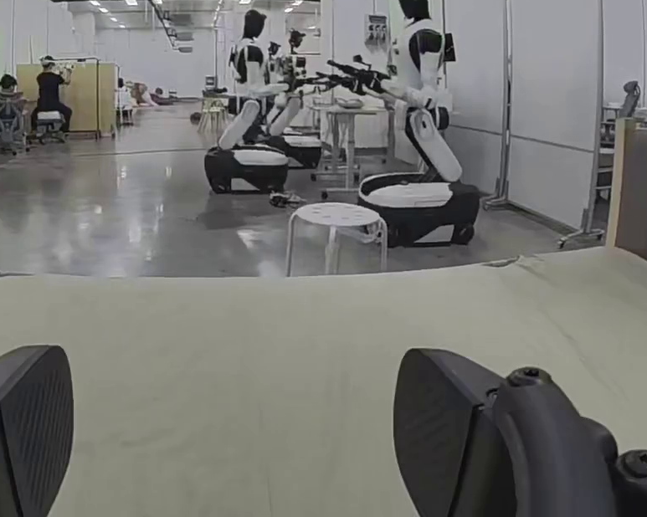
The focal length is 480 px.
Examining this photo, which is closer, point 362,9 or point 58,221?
point 58,221

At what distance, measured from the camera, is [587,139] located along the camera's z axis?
270.0 centimetres

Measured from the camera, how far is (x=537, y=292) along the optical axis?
1.066m

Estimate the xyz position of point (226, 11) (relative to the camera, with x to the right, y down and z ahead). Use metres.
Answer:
(-1.612, -4.282, 7.356)

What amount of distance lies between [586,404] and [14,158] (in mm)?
6628

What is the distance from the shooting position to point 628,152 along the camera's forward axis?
123.5cm

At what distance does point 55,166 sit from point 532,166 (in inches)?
198.64

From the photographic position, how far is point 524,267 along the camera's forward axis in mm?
1233

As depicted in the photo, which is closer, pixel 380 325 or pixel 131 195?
pixel 380 325

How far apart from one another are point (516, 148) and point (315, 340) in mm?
3160

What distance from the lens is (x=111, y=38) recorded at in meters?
6.993

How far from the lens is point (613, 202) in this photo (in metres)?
1.322

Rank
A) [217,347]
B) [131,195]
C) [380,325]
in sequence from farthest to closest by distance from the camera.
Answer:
[131,195], [380,325], [217,347]

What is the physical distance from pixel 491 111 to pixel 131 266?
3.021 m

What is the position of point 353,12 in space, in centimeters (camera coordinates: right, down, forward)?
(49.7, -321.7, 573.5)

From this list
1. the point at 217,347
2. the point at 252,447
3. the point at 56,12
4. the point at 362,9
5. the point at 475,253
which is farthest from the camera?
the point at 56,12

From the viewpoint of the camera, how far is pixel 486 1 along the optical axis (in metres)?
3.430

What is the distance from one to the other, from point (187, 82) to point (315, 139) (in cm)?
354.5

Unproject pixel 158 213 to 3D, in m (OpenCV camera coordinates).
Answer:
(-1.231, -0.313, 3.417)

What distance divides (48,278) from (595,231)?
304.9 centimetres

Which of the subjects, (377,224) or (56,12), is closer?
(377,224)

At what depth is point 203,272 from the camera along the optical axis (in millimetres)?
2401

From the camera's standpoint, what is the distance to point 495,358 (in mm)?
801
